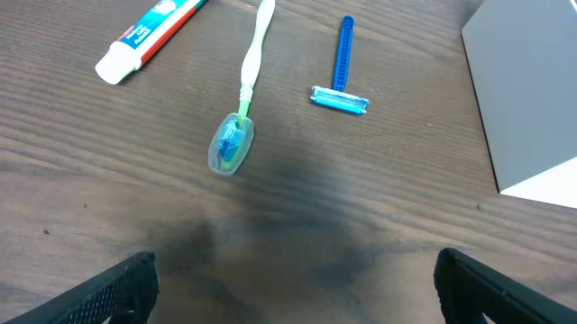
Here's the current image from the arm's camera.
Are the gripper and the toothbrush at pixel x=251, y=68 aligned to within 1 inch? (yes/no) No
Which way to the razor at pixel x=341, y=76 from the tool tip, left or right? right
How far must you still advance to be level with the razor at pixel x=341, y=76 in inches? Round it. 7
What's the distance to the toothbrush at pixel x=251, y=68 from the camera position in inches? Round it. 9
